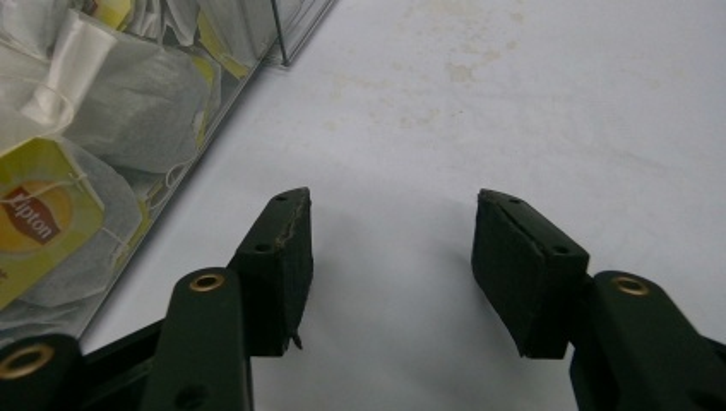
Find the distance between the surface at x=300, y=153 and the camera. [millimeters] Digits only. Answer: 122
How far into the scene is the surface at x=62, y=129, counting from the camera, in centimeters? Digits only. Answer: 8.0
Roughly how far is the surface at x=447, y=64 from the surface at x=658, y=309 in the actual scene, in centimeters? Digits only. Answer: 12.3
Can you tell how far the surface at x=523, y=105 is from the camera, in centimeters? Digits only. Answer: 13.7
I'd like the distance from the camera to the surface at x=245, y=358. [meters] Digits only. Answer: 0.052
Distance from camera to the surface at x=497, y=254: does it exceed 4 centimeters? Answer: Yes
